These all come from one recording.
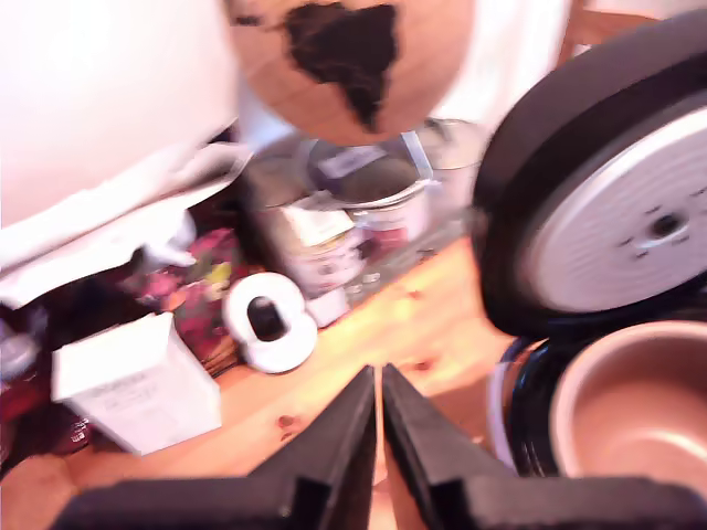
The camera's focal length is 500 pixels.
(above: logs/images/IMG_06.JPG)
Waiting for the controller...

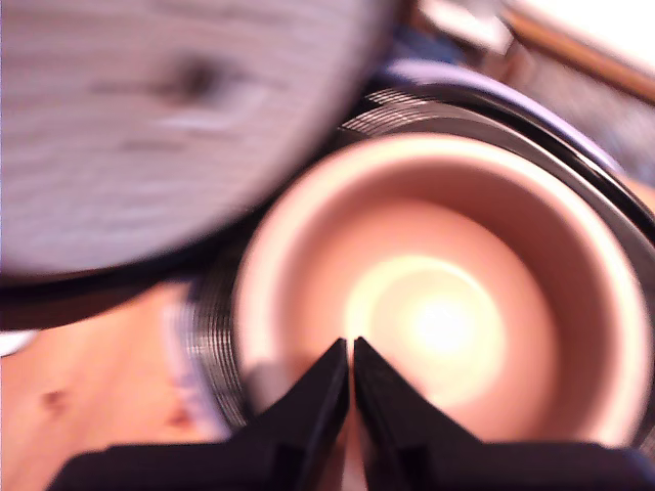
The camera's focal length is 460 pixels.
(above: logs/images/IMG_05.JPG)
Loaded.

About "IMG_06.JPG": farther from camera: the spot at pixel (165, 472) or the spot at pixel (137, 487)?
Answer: The more distant is the spot at pixel (165, 472).
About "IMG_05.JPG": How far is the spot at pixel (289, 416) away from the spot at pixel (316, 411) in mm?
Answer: I get 5 millimeters.
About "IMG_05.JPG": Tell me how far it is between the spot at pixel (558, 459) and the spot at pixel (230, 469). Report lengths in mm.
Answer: They're about 38 millimeters apart.
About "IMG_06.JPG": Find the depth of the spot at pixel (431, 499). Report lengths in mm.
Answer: I'd say 72 millimeters.
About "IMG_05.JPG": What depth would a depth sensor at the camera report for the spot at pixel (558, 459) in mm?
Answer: 54 millimeters.
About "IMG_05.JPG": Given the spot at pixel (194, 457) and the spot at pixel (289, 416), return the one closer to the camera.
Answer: The spot at pixel (194, 457) is closer to the camera.
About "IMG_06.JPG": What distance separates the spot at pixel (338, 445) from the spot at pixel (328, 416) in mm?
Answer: They're about 11 millimeters apart.
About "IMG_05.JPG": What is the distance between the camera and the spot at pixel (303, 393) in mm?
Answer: The depth is 97 millimeters.
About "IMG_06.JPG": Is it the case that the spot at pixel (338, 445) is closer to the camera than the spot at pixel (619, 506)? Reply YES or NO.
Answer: NO
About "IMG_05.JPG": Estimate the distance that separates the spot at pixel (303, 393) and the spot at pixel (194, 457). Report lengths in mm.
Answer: About 42 millimeters, straight-line.
